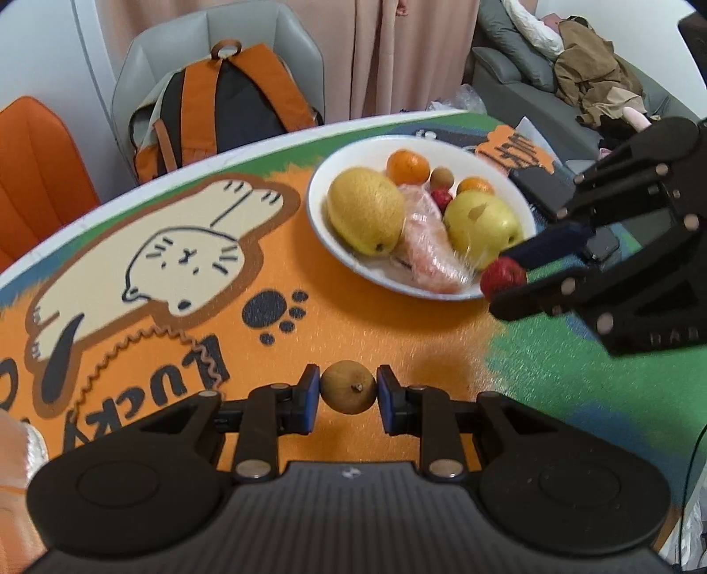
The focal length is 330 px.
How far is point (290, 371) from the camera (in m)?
0.226
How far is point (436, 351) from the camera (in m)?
0.238
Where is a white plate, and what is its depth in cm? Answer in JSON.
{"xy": [371, 152], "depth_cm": 31.7}
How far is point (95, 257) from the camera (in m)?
0.278
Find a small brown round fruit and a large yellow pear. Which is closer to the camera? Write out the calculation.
Small brown round fruit: pixel (347, 385), depth ≈ 14.8 cm
Large yellow pear: pixel (364, 204), depth ≈ 23.4 cm
Depths: 14.8 < 23.4
Closer: small brown round fruit
